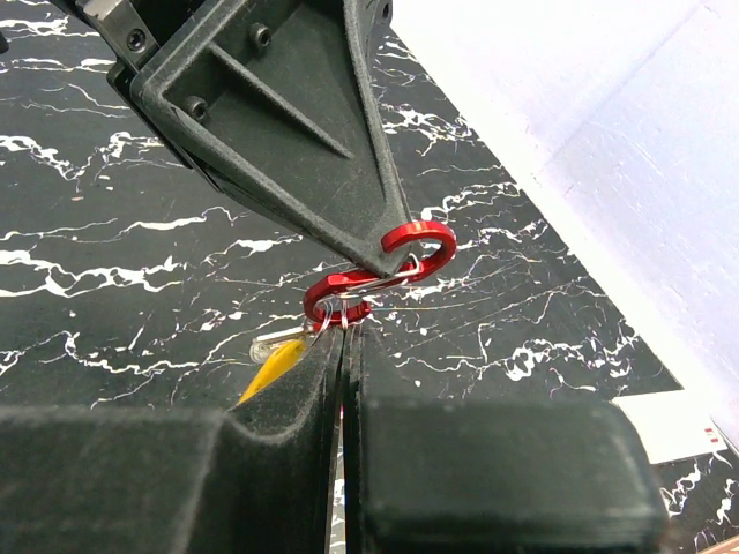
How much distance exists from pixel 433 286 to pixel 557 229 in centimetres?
22.4

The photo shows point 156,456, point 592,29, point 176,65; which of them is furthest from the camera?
point 592,29

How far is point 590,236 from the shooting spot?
0.536m

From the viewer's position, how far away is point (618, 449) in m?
0.032

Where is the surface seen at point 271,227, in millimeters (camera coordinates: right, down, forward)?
(-83, -45, 384)

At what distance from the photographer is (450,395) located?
0.358m

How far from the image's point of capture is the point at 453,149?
55.9 cm

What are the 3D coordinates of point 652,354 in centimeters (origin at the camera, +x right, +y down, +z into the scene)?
(30.3, 7.9, 48.2)

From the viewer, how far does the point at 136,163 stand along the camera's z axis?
1.214ft

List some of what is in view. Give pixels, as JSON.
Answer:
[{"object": "yellow key", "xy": [275, 364]}]

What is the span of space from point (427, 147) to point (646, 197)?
0.804 ft

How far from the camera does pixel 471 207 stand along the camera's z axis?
50.6 centimetres

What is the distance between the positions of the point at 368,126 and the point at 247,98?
37 millimetres

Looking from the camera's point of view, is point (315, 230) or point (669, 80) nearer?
point (315, 230)

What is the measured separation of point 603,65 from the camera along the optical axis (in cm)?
48.5

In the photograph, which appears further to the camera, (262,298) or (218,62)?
(262,298)

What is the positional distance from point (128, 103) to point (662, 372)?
52.9 centimetres

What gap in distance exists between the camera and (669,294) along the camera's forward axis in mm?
486
